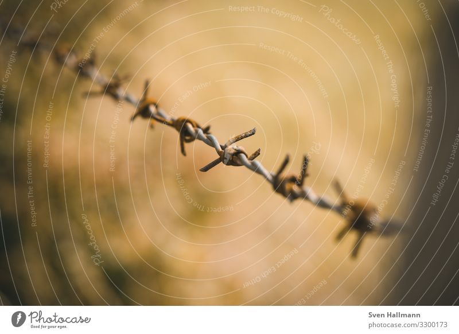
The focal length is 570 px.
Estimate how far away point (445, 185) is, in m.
0.388
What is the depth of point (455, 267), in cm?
40.3
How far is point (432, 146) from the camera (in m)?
0.402
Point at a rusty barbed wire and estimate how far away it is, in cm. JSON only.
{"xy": [226, 151], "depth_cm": 32.3}
